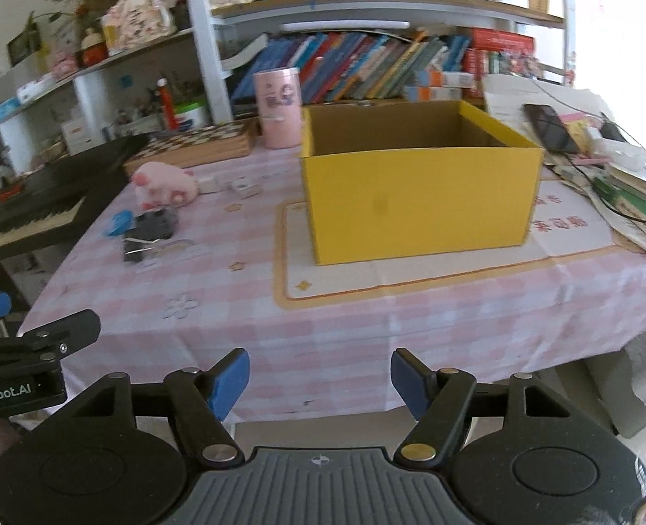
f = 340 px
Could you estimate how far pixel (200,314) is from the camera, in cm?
30.7cm
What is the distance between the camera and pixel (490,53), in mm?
707mm
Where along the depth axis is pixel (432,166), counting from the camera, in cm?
27.6cm
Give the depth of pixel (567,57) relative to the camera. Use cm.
60.1cm
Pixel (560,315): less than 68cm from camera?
yes
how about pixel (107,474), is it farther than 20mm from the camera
yes
